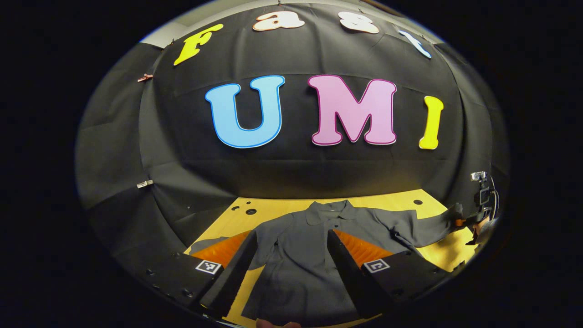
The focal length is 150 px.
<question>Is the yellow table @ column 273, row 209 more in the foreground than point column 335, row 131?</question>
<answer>No.</answer>
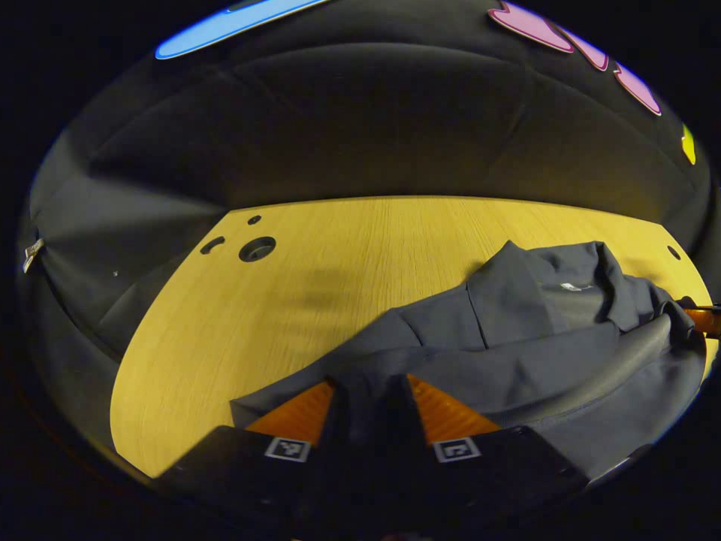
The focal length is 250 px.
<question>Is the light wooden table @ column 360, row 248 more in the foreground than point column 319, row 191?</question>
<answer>Yes.</answer>
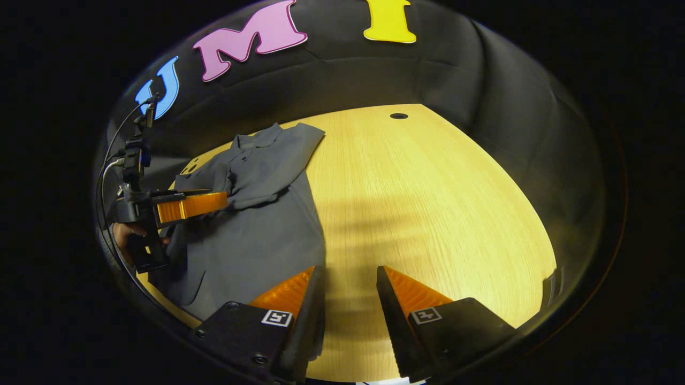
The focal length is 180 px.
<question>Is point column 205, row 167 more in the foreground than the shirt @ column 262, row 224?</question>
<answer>No.</answer>
